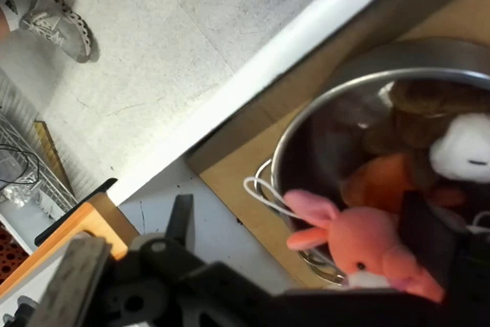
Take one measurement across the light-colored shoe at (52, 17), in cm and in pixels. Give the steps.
Physical size ≈ 10.2 cm
Edges: (35, 33), (67, 6)
Apparent size = √((67 − 35)² + (33 − 6)²) = 42 px
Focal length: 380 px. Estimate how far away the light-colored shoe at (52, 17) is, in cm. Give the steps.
Depth = focal length × physical size / apparent size = 380 × 10.2 / 42 = 92.3 cm
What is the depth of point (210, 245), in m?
0.27
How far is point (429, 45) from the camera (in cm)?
17.0
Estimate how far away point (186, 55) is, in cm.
84.7
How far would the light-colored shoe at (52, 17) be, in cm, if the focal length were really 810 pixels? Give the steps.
Depth = focal length × physical size / apparent size = 810 × 10.2 / 42 = 196.7 cm
